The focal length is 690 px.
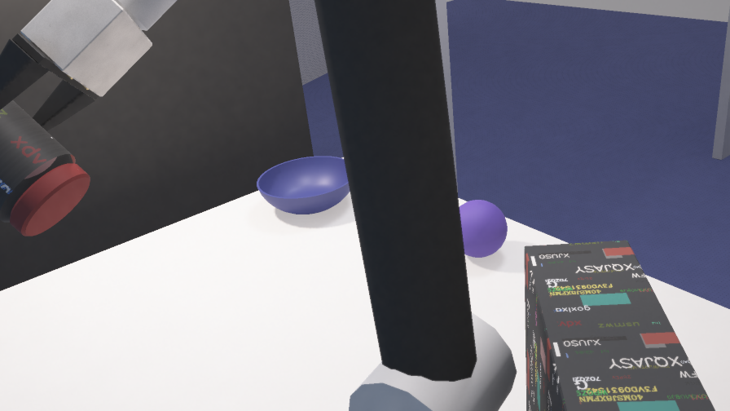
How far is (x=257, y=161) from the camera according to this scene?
3.960 feet

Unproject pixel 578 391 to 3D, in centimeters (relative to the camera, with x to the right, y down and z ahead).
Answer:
(9.2, 8.0, 29.9)

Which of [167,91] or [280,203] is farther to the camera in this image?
[167,91]

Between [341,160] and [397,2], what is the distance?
75.7 cm

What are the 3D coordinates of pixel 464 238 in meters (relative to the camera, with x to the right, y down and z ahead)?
(0.112, 0.037, 0.778)

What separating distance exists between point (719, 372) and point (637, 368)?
35.2cm

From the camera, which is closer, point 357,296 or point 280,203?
point 357,296

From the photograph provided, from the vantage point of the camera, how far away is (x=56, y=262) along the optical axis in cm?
104.8

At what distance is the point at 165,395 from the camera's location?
2.151 feet

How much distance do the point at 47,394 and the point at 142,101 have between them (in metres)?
0.510

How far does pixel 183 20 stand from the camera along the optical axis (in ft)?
3.464

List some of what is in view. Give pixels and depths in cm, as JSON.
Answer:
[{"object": "bowl", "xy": [305, 184], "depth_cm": 102.7}, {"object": "jar", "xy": [35, 174], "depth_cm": 48.1}, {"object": "ball", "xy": [482, 227], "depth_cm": 77.0}]

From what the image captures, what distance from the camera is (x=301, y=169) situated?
1032 mm

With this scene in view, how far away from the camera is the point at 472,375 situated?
13.25 inches

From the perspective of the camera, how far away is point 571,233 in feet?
8.267

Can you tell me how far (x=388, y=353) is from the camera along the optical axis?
330 mm

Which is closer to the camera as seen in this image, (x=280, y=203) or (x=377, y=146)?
(x=377, y=146)

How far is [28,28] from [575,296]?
1.296 feet
